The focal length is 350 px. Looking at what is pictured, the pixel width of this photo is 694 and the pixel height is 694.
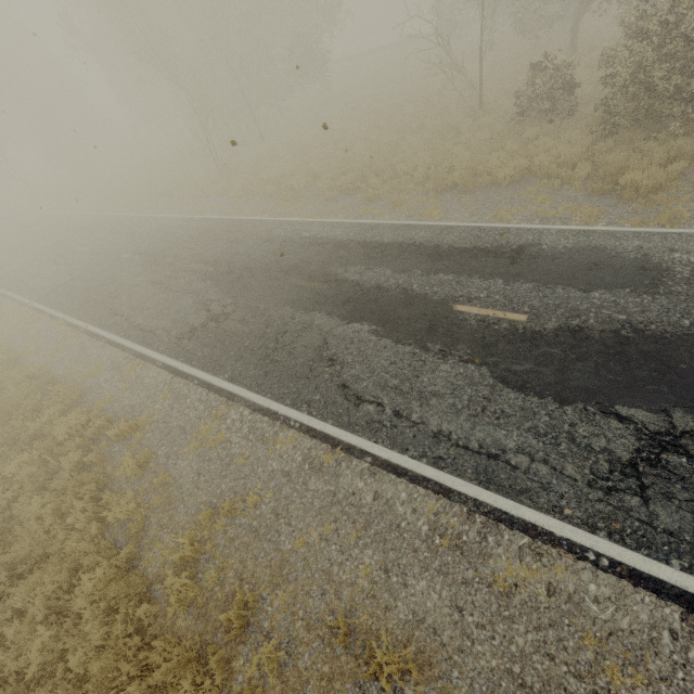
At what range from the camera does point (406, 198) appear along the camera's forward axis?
12211 mm

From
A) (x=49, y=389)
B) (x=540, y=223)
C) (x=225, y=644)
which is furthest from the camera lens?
(x=49, y=389)

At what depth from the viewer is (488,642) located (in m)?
4.09

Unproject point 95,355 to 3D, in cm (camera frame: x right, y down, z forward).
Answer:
(-784, 25, 1084)

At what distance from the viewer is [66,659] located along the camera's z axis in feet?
17.5

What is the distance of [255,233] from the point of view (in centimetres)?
1340

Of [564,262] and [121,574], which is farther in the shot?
[564,262]

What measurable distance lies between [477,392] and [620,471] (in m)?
2.18

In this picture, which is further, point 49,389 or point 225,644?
point 49,389

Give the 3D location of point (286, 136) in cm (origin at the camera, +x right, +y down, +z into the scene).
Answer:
(-402, -1408, 2317)

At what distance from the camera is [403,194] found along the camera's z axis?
12812 millimetres

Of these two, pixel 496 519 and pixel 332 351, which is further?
pixel 332 351

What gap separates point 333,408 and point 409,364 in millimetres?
1732

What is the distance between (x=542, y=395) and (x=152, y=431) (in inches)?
318

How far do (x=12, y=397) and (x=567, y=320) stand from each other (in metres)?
14.0

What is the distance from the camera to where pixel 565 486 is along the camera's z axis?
4797 millimetres

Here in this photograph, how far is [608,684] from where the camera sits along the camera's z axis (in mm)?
3627

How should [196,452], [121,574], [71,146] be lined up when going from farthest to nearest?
[71,146], [196,452], [121,574]

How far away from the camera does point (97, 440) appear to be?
8.20 meters

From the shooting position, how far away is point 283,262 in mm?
11102

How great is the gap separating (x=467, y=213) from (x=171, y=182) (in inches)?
732

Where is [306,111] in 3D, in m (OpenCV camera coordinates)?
(-3.09, -17.89, 26.33)

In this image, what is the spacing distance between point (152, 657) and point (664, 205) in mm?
13508
